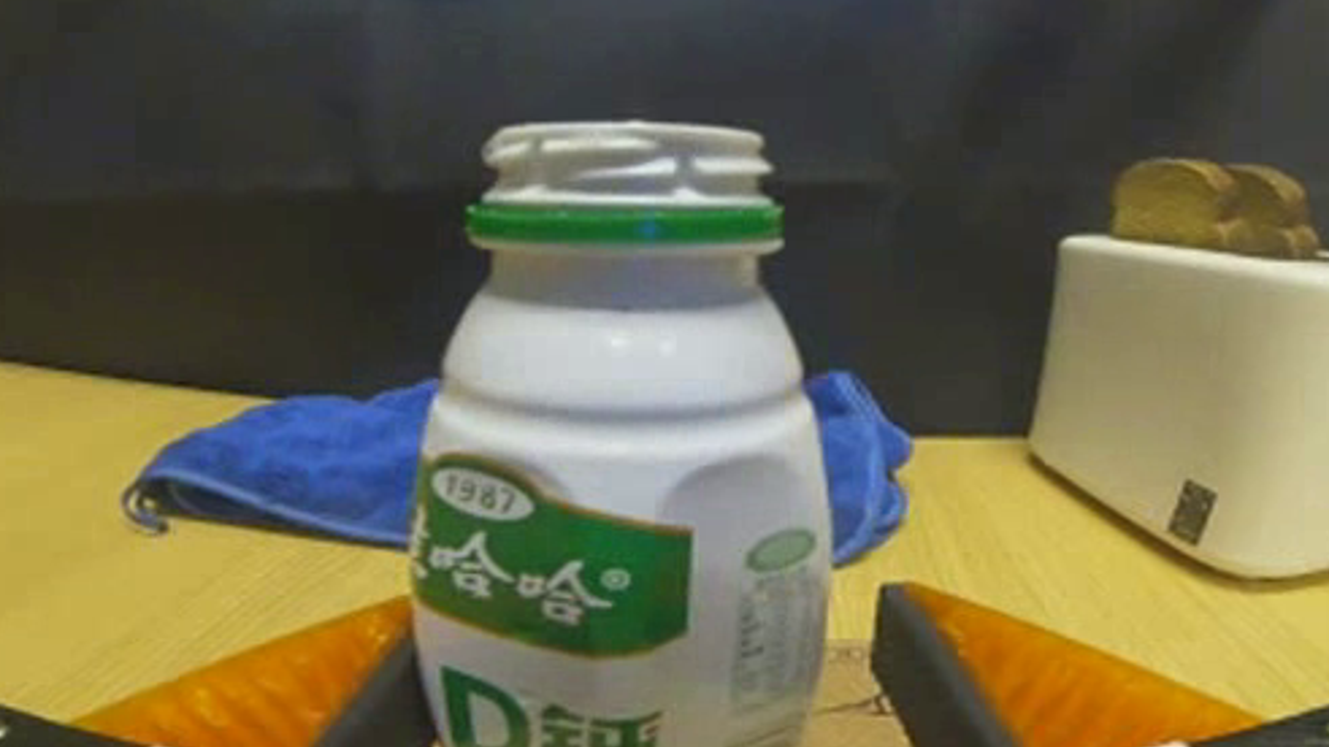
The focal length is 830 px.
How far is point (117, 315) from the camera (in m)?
0.52
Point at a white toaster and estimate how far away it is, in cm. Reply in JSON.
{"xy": [1254, 374], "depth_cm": 25.5}
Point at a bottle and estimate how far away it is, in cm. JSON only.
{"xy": [618, 537], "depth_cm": 9.6}
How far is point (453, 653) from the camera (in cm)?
10.9
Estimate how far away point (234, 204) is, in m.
0.48
